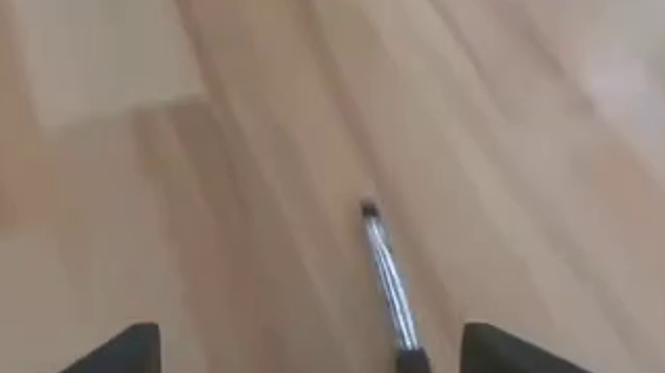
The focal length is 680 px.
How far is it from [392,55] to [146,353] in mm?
120

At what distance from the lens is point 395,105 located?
0.18 meters

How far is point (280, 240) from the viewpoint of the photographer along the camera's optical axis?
0.479 feet

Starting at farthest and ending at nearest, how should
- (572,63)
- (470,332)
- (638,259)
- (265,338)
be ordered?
(572,63), (638,259), (265,338), (470,332)

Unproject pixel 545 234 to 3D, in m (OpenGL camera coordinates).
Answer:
(0.048, -0.011, -0.160)

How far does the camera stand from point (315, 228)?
0.492 feet

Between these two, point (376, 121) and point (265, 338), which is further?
point (376, 121)

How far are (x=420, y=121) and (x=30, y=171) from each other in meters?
0.09

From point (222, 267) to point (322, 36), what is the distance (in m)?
0.08

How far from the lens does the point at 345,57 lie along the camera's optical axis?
0.18 metres

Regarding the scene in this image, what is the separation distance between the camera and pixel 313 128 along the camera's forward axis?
16.6cm

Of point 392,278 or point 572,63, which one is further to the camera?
point 572,63

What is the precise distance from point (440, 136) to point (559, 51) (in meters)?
0.05

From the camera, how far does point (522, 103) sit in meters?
0.18

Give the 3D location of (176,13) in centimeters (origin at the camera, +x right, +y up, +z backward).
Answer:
(-4.2, 4.6, -18.2)

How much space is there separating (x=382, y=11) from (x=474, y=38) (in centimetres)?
2.6

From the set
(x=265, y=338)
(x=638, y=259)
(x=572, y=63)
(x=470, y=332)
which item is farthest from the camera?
(x=572, y=63)

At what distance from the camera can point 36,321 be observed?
0.12 meters

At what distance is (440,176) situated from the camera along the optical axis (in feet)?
0.54

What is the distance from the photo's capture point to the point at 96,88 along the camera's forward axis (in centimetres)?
16.2

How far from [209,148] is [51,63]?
4.7 centimetres

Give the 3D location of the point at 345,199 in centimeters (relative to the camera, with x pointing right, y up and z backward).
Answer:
(0.2, -0.3, -15.6)

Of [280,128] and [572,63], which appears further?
[572,63]
